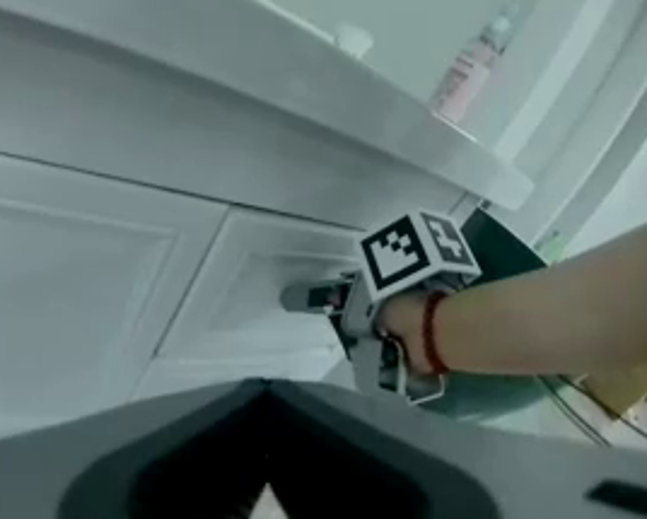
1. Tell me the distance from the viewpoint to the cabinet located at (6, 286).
23.4 cm
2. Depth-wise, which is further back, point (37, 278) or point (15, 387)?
point (15, 387)
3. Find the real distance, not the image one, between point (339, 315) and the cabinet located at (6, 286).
30.2 cm
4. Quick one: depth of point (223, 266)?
33.7 cm
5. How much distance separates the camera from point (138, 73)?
17.7 cm
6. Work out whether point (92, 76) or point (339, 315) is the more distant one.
point (339, 315)
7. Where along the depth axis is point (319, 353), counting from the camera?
58.5 cm
